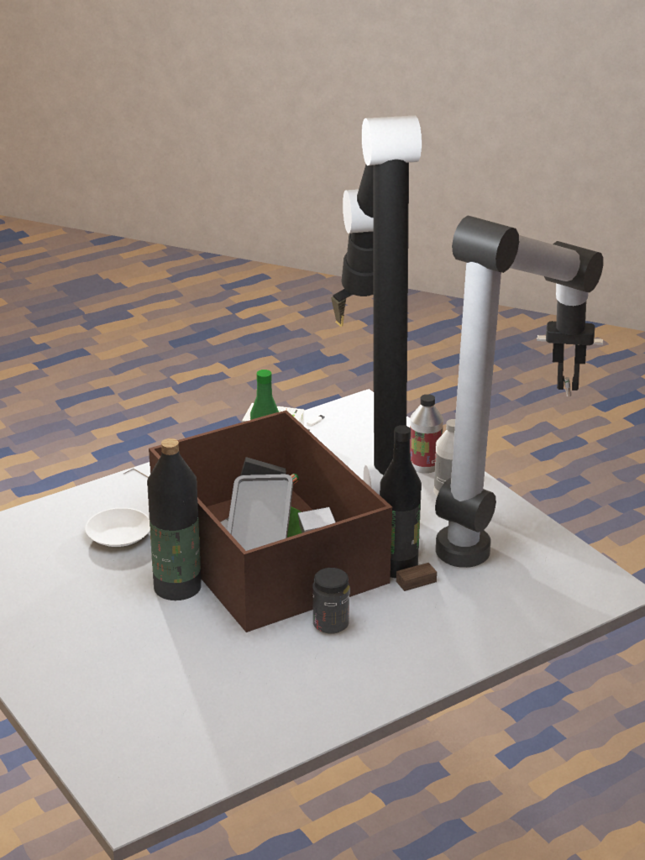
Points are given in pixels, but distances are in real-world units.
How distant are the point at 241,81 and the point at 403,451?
3.31m

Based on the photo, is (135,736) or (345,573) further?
(345,573)

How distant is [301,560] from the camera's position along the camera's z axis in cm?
274.4

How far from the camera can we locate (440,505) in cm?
289.8

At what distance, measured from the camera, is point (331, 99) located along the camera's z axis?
5.67 metres

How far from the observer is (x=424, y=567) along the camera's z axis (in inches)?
113.64

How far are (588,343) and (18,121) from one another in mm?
3814

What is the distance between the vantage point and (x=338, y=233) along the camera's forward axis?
5928mm

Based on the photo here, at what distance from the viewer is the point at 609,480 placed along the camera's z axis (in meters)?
4.76

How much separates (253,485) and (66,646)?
46.8 centimetres

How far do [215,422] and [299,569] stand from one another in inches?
92.12

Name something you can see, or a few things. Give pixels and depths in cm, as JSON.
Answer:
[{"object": "bottle", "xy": [402, 502], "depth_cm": 281.0}]

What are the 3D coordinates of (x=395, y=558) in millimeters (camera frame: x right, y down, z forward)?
(136, 239, 2875)

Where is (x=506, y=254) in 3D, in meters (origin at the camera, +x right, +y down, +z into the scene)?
(0.313, -0.297, 2.633)

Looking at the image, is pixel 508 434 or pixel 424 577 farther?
pixel 508 434

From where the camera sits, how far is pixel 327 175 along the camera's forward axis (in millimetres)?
5825

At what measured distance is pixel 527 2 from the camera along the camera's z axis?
17.119ft

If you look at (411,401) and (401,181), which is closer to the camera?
(401,181)
